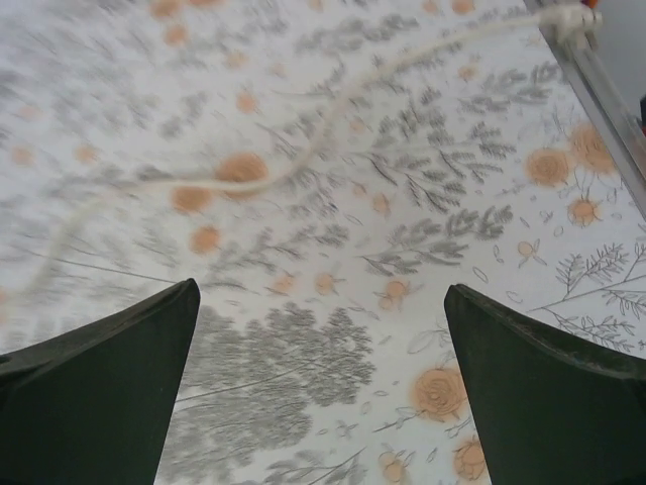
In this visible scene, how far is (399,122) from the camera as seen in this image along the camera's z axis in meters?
0.302

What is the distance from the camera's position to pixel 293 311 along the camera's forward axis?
26.4 cm

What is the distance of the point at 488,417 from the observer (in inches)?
4.35

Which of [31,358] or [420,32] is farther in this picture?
[420,32]

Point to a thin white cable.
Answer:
[303, 163]

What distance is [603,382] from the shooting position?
65 mm

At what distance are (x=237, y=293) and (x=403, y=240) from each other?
0.389 feet

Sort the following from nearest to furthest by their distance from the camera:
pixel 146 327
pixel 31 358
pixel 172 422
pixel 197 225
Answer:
pixel 31 358 → pixel 146 327 → pixel 172 422 → pixel 197 225

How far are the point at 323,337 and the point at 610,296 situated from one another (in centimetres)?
18.2

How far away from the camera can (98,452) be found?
85 millimetres

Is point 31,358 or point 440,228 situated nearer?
point 31,358

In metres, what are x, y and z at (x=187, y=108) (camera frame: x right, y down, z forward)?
(-0.114, -0.109, 0.327)

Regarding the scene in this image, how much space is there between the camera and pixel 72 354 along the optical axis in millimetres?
80

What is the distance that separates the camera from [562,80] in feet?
0.988

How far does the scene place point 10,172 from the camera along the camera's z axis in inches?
12.77

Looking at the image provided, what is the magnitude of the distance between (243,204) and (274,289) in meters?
0.069

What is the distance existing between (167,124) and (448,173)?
0.743 ft

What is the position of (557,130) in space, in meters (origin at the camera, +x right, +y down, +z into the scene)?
(0.170, -0.080, 0.288)
